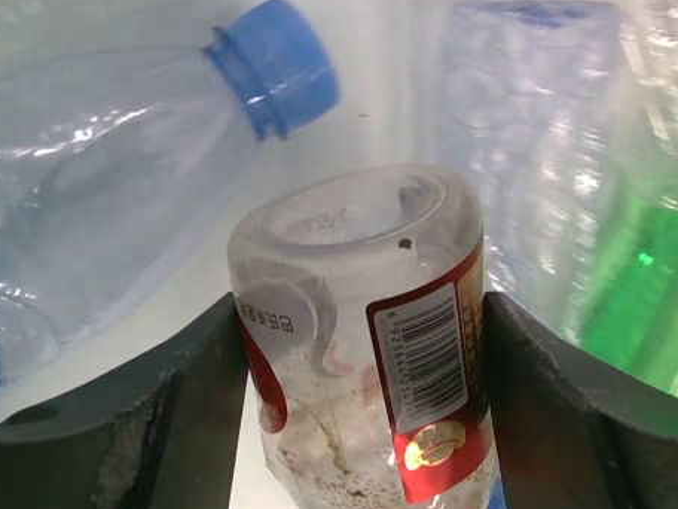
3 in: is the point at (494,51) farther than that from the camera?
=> Yes
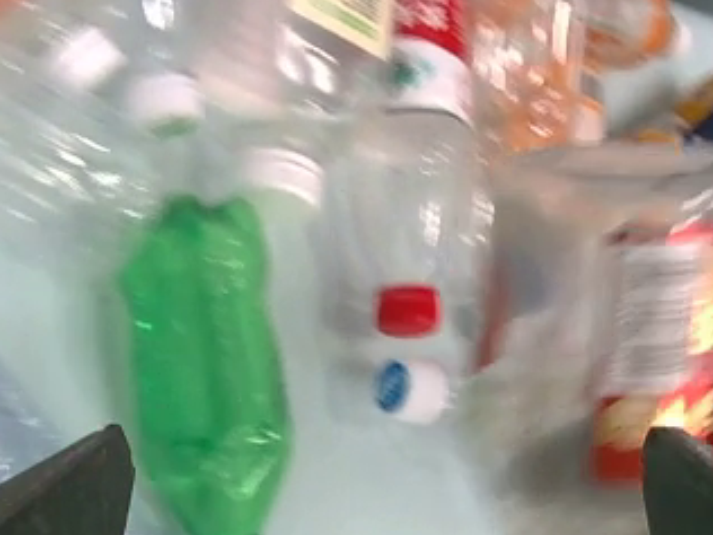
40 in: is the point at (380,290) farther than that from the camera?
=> No
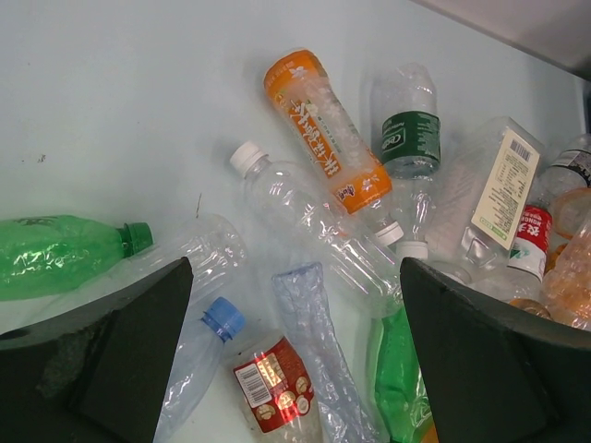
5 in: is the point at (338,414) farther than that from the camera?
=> Yes
